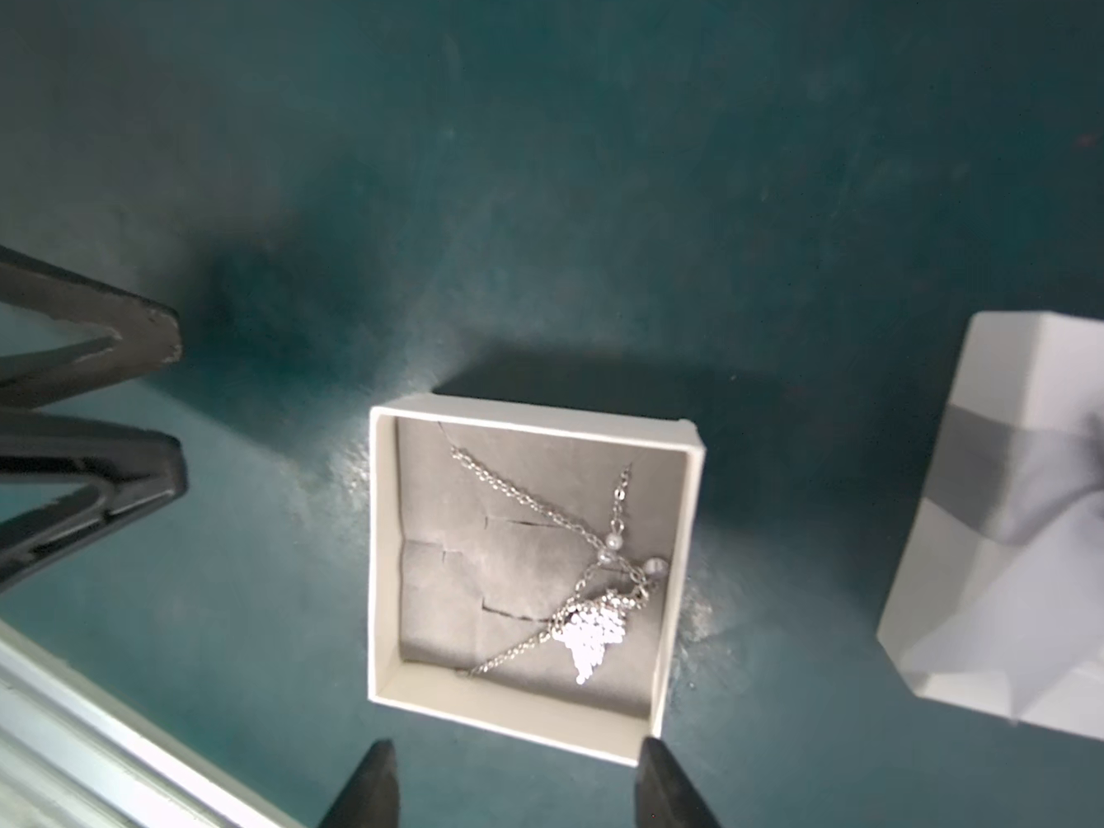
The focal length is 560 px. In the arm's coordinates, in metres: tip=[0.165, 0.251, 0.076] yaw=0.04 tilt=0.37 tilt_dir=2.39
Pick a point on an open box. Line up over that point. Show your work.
Open box: pixel (519, 719)
Spot straight below the gripper: (565, 614)
Offset right in the image ≈ -0.010 m
Offset up in the image ≈ -0.028 m
Image right, in the arm's axes = (cos(yaw), sin(yaw)) = (cos(0.04), sin(0.04)) = (0.999, 0.040)
Image up, in the arm's axes = (-sin(yaw), cos(yaw)) = (-0.040, 0.999)
Move = offset right × image right + offset up × image up = -0.010 × (0.999, 0.040) + (-0.028) × (-0.040, 0.999) = (-0.009, -0.028) m
Target = tip + move = (0.165, 0.251) + (-0.009, -0.028) = (0.156, 0.223) m
Distance to move = √((-0.009)² + (-0.028)²) = 0.029 m
Already lined up (within 0.02 m)? 0.029 ≥ 0.02, so no
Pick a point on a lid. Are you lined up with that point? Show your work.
Lid: pixel (1068, 575)
Spot straight below the gripper: (565, 614)
Offset right in the image ≈ 0.096 m
Offset up in the image ≈ 0.029 m
Image right, in the arm's axes = (cos(yaw), sin(yaw)) = (cos(0.04), sin(0.04)) = (0.999, 0.040)
Image up, in the arm's axes = (-sin(yaw), cos(yaw)) = (-0.040, 0.999)
Move = offset right × image right + offset up × image up = 0.096 × (0.999, 0.040) + 0.029 × (-0.040, 0.999) = (0.095, 0.033) m
Target = tip + move = (0.165, 0.251) + (0.095, 0.033) = (0.260, 0.284) m
Distance to move = √(0.095² + 0.033²) = 0.101 m
Lined up (within 0.02 m)? 0.101 ≥ 0.02, so no
